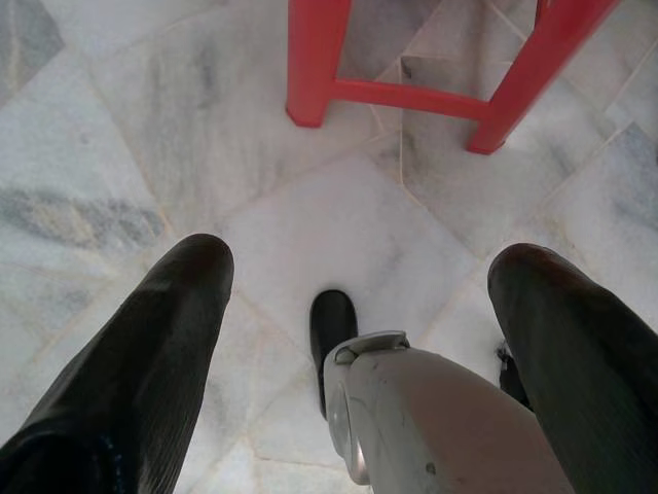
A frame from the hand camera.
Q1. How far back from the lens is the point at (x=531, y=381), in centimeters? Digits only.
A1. 8.8

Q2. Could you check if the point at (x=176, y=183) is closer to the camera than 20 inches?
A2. No

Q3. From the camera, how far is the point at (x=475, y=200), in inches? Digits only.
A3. 25.8

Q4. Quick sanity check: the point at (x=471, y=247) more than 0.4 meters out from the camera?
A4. Yes

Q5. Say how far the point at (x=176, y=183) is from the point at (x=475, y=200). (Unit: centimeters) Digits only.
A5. 46.6

